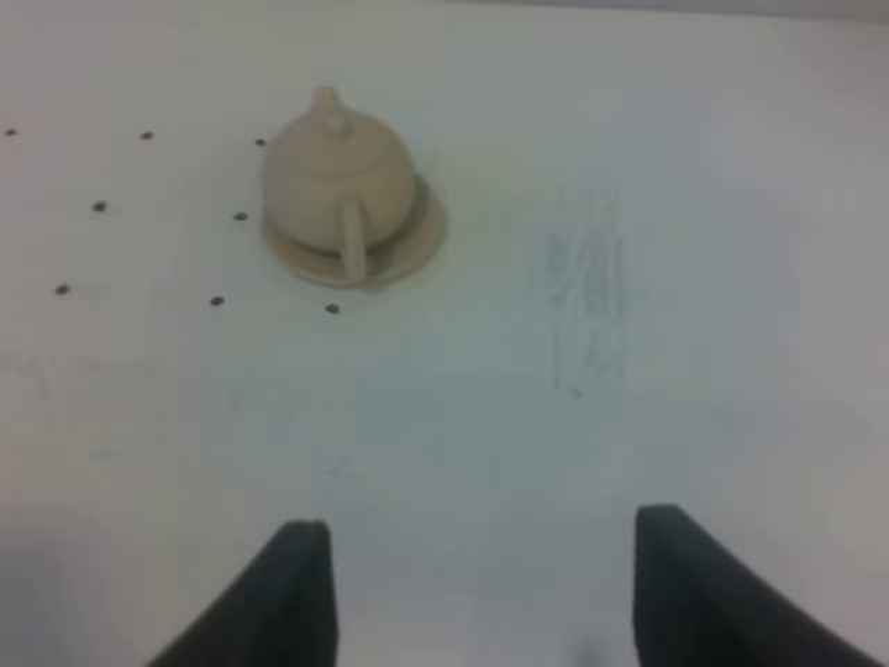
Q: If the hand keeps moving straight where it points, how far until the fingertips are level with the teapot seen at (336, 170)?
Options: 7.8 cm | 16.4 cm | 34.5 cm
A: 34.5 cm
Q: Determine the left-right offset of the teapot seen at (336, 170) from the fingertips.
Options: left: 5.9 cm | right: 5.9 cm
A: left: 5.9 cm
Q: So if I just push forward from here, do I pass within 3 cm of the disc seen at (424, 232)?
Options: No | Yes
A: No
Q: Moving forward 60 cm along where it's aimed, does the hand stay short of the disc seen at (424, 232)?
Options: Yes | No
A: No
